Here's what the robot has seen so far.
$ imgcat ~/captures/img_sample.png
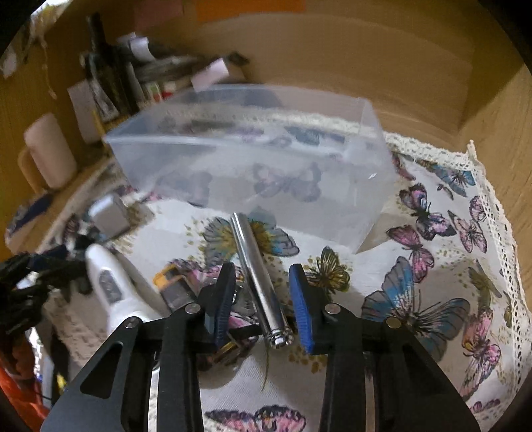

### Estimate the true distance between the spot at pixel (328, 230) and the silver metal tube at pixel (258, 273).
roughly 6.1 centimetres

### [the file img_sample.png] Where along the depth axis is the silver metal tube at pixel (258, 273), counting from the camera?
roughly 12.7 centimetres

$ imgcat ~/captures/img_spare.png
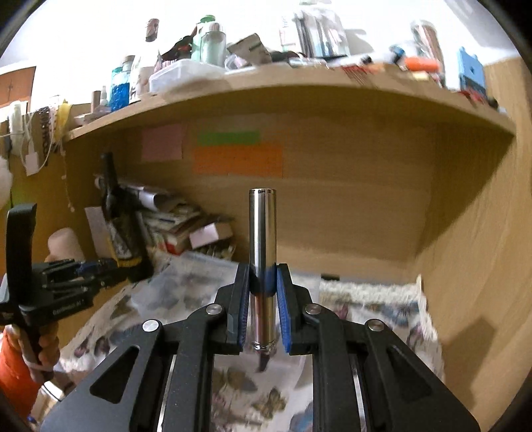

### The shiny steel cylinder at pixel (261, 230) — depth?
roughly 11.2 centimetres

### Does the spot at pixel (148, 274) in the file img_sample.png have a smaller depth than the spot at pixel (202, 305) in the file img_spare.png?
yep

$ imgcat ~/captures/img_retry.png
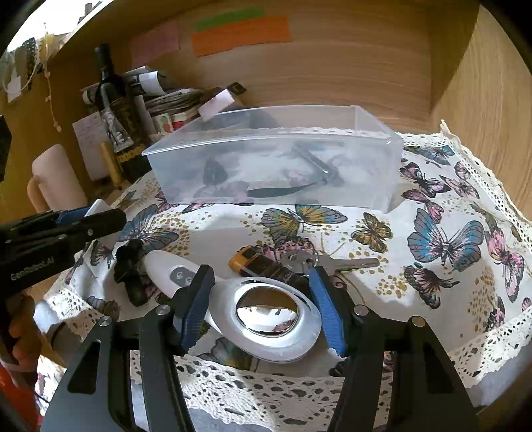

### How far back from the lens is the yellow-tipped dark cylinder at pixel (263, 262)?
roughly 14.2 centimetres

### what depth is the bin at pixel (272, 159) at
roughly 17.2 centimetres

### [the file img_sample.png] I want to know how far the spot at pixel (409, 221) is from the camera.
roughly 16.0 centimetres

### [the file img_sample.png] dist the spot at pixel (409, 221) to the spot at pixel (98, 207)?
roughly 29.8 centimetres

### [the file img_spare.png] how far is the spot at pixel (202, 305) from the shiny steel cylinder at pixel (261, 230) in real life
roughly 29.6 centimetres

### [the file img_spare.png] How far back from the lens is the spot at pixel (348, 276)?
roughly 42.8 centimetres

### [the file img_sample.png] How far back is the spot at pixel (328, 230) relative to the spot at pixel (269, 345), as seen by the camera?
roughly 3.9 centimetres

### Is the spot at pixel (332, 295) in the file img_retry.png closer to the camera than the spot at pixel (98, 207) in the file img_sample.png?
yep

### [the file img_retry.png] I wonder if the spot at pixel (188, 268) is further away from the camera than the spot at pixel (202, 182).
nope

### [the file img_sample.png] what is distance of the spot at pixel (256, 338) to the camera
roughly 11.1 centimetres

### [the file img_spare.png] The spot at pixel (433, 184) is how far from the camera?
roughly 29.0 centimetres

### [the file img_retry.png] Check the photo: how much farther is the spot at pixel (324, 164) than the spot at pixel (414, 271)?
roughly 4.2 centimetres

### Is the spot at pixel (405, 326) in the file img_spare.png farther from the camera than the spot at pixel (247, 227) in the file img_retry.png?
yep

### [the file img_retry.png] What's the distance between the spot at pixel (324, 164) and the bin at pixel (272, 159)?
roughly 4.5 centimetres

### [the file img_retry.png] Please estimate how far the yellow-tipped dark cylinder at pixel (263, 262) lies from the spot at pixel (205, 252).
roughly 5.6 centimetres

